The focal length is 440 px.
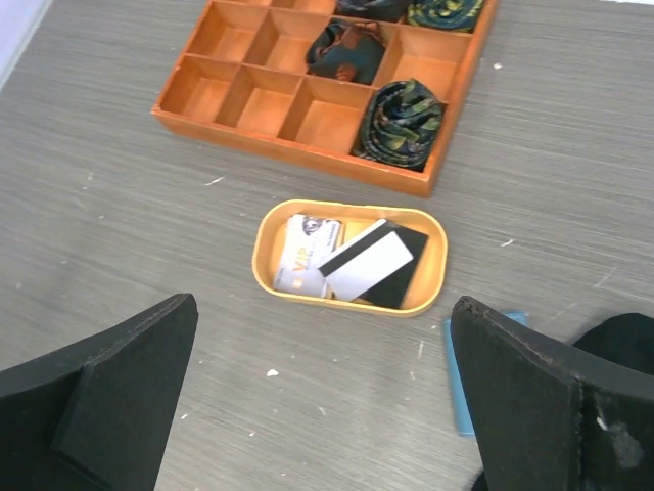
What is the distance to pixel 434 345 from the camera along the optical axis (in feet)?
1.399

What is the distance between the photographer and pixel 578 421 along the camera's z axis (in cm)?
7.3

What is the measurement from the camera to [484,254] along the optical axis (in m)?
0.442

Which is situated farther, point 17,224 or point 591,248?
point 17,224

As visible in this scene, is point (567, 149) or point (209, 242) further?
point (209, 242)

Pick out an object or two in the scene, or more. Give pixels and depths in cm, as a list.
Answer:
- dish [261, 276]: 45.4 cm

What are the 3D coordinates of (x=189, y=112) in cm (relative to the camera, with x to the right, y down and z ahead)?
(-17.7, -17.2, 57.1)

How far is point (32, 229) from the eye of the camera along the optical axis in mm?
587

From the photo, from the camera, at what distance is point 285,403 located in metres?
0.443

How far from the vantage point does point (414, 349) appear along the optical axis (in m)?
0.429

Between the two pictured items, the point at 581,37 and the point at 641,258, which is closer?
the point at 641,258

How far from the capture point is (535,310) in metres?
0.415

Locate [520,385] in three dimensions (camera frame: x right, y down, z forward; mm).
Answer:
(42, 30, 95)

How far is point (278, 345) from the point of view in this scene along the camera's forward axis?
0.462m

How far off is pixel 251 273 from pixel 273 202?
3.42 inches

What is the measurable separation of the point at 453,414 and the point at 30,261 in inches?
21.53

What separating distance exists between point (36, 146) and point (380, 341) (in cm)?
55.9

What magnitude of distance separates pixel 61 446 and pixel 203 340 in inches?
16.64
